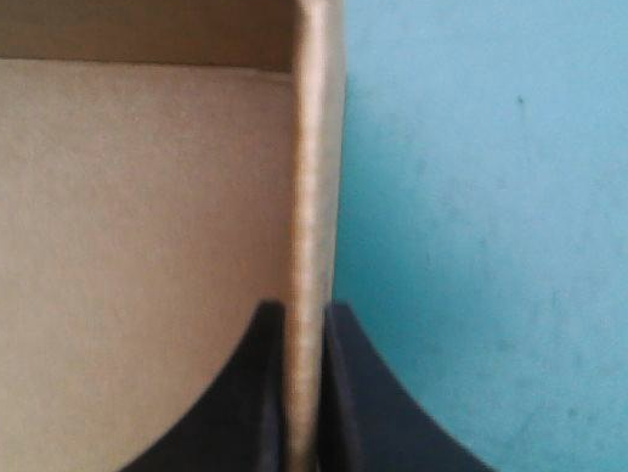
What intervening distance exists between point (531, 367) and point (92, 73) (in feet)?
0.502

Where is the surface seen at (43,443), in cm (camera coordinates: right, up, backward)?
(-8.1, -6.2, -18.5)

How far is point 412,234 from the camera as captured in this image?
0.181 meters

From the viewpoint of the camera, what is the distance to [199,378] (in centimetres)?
17.9

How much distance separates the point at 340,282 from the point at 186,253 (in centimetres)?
4.7

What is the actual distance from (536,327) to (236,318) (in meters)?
0.087

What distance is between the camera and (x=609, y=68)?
0.173 meters

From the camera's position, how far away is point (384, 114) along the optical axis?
179 mm

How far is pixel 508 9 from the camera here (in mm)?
174

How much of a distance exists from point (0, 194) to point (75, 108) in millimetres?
34

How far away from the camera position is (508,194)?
17.8 cm

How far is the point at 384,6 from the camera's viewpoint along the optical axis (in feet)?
0.580

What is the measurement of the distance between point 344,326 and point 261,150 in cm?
7.4

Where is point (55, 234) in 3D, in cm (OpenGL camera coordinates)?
(-7.6, 0.1, -17.6)

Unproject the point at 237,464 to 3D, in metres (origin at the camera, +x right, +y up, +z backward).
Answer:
(-0.009, -0.026, -0.070)

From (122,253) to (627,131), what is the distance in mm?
150

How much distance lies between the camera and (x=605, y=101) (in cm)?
17.4

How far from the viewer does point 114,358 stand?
179 millimetres
